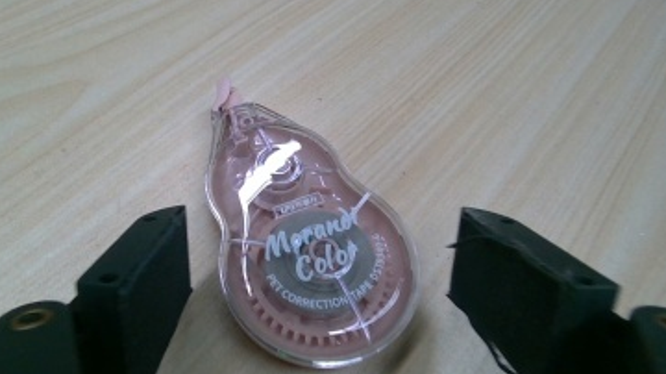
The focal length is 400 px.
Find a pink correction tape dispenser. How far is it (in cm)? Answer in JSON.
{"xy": [317, 269], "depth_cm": 10.0}
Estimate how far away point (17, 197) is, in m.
0.119
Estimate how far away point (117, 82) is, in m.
0.145
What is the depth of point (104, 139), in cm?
13.2
